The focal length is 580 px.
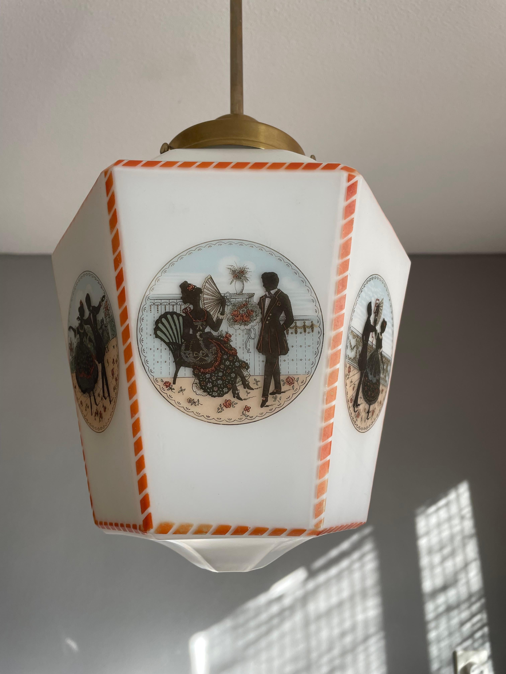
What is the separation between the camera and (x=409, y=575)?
5.36 ft

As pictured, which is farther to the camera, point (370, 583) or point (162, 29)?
point (370, 583)

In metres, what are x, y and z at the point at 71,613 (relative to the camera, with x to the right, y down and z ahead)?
(-0.49, 0.75, 1.58)

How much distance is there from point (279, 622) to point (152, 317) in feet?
4.52

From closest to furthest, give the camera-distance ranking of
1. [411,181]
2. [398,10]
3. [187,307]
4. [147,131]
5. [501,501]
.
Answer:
[187,307] < [398,10] < [147,131] < [411,181] < [501,501]

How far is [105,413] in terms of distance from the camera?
22.4 inches

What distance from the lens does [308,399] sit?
1.70ft

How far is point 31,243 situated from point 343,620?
1402 millimetres

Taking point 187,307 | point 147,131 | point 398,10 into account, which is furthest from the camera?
point 147,131

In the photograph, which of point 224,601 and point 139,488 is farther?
point 224,601

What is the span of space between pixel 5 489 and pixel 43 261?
0.69 metres

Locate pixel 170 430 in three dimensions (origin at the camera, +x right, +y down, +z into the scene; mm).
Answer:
(-73, 83, 517)

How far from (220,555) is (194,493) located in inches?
3.8

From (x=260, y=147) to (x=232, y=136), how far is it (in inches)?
1.2

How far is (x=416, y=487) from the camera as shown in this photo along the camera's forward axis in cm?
169

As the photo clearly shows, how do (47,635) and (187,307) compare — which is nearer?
(187,307)

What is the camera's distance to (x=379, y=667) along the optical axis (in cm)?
158

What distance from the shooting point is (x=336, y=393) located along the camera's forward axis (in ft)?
1.74

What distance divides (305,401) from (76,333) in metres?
0.26

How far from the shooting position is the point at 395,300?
65 centimetres

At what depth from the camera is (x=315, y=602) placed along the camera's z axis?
1.63 metres

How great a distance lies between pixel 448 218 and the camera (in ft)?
5.27

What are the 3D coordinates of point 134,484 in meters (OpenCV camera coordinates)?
(-0.11, 0.13, 0.52)
